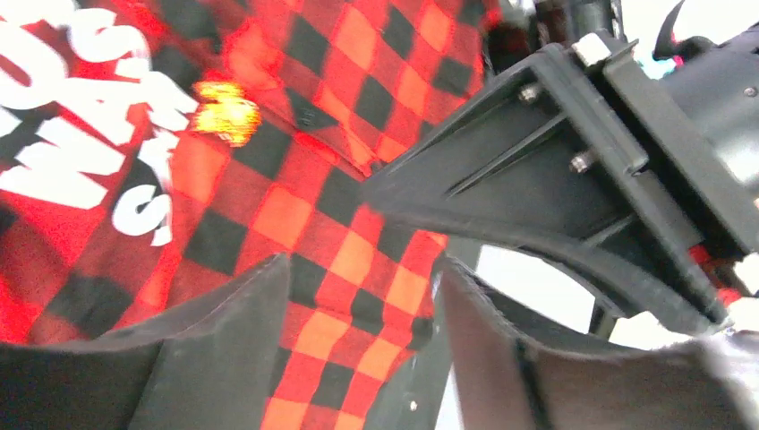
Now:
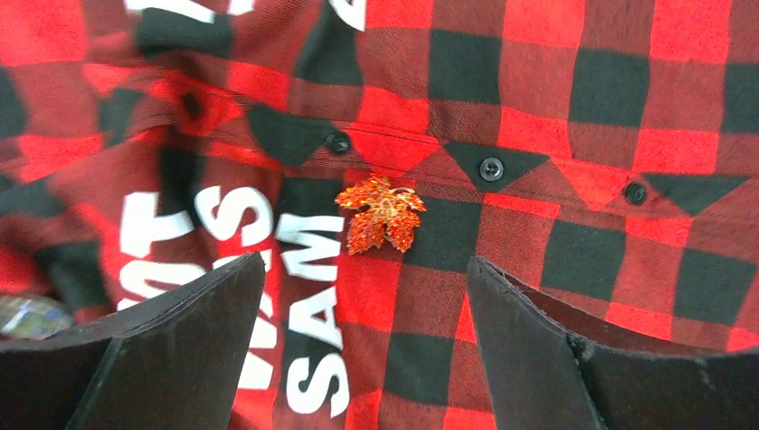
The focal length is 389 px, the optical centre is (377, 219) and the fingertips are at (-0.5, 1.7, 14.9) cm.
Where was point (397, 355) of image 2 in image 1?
[205, 227]
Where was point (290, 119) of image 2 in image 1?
out of view
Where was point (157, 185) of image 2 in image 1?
out of view
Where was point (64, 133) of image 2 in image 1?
out of view
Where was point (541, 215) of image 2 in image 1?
[326, 159]
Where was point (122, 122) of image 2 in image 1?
out of view
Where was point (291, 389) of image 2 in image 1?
[121, 212]
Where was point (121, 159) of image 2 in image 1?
out of view
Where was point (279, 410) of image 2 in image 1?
[103, 229]
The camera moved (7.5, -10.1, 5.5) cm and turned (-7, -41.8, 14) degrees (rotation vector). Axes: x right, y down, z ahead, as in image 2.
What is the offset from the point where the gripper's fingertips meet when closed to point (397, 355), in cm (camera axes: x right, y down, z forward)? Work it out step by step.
Same point in image 1: (205, 227)
Lens distortion: small
With the camera's turn undone = (205, 227) rotated by (7, 41.8, -14) degrees = (501, 183)
Disparity in y = 183 - 355 = -172 px
Pixels from centre = 183 - 219 = -36 px
Depth = (focal length * move down - pixels from centre * move ahead) / disparity = (389 * (-10.1) - (-36) * 5.5) / (-172) = (-3928.9 - (-198)) / (-172) = -3730.9 / (-172) = 21.7 cm
Right of the camera = (x - centre x) * depth / focal length = (397 - 377) * 21.7 / 389 = 1.1 cm
Down from the camera = (y - centre y) * depth / focal length = (355 - 219) * 21.7 / 389 = 7.6 cm
From the fingertips = (right, down, depth) - fingertips = (1.1, 7.6, 21.7) - (-0.5, 1.7, 14.9) = (1.6, 5.9, 6.8) cm
Would the fingertips close on that exact spot? no
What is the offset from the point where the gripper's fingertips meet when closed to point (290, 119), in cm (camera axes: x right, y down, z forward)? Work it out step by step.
Same point in image 1: out of view, so can't triangulate
Depth: about 17.6 cm
Right of the camera = (x - centre x) * depth / focal length = (290 - 377) * 17.6 / 389 = -3.9 cm
Down from the camera = (y - centre y) * depth / focal length = (119 - 219) * 17.6 / 389 = -4.5 cm
From the fingertips = (right, down, depth) - fingertips = (-3.9, -4.5, 17.6) - (-0.5, 1.7, 14.9) = (-3.4, -6.2, 2.7) cm
Would the fingertips close on that exact spot? no
